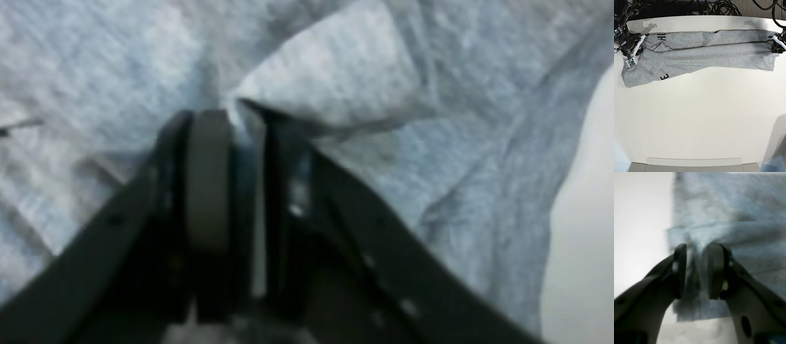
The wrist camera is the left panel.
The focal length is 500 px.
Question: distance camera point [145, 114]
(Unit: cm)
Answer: 12 centimeters

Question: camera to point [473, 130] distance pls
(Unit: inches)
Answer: 5 inches

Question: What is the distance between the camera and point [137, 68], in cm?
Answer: 11 centimeters

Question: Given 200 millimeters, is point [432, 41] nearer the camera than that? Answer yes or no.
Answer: yes

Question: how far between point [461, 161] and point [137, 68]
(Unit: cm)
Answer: 8 centimeters

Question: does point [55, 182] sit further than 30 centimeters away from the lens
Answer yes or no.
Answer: no

